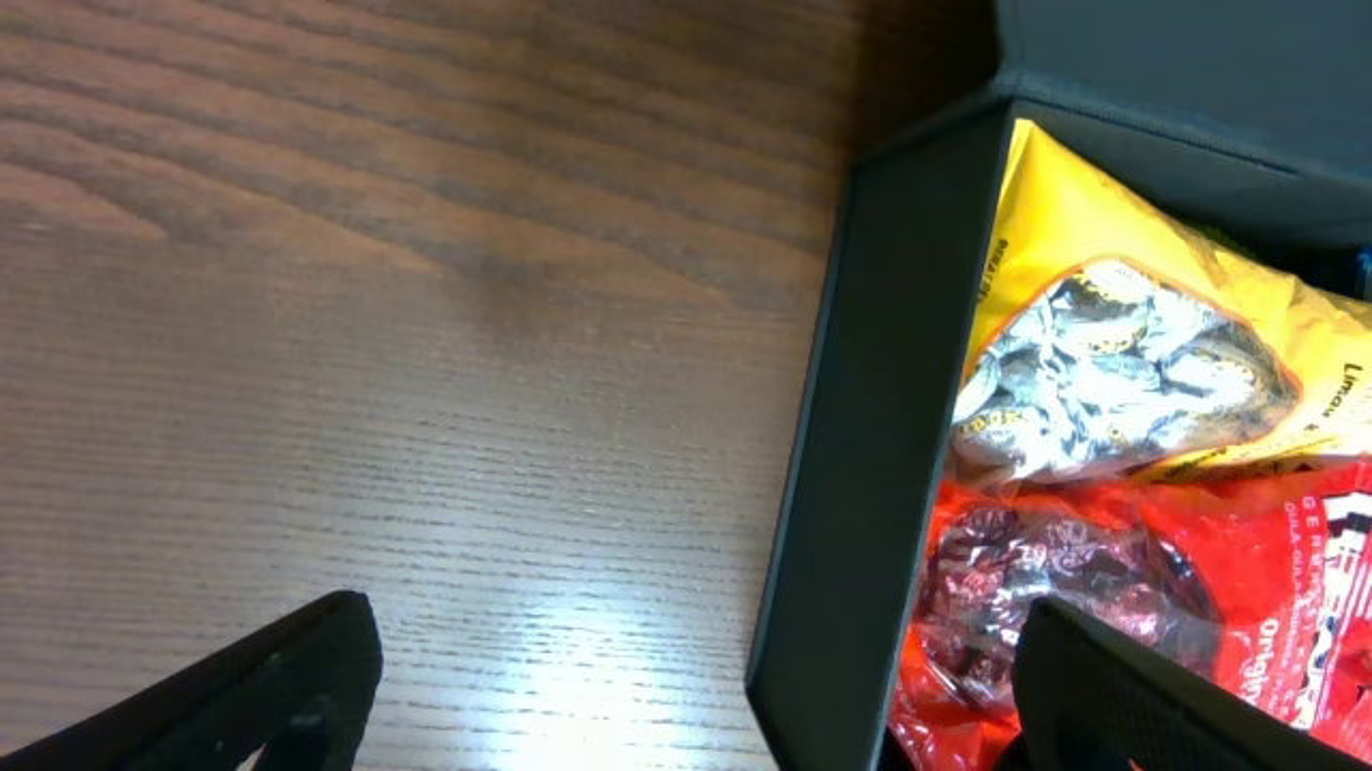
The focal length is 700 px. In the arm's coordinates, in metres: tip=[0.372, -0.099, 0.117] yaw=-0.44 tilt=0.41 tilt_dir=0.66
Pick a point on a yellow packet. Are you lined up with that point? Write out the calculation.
Yellow packet: pixel (1165, 356)
Going straight down, the gripper lands at: (609, 453)
Error right in the picture ~ 0.134 m
Error up in the picture ~ 0.035 m
Picture right, in the arm's axes = (cos(yaw), sin(yaw)) = (cos(-0.44), sin(-0.44)) = (0.905, -0.426)
Picture up, in the arm's axes = (-sin(yaw), cos(yaw)) = (0.426, 0.905)
Move = error right * picture right + error up * picture up = 0.134 * (0.905, -0.426) + 0.035 * (0.426, 0.905) = (0.136, -0.025) m
Goal = tip + move = (0.372, -0.099) + (0.136, -0.025) = (0.508, -0.124) m
Length of the move = sqrt(0.136**2 + (-0.025)**2) = 0.138 m
Lined up (within 0.02 m)? 0.138 >= 0.02, so no
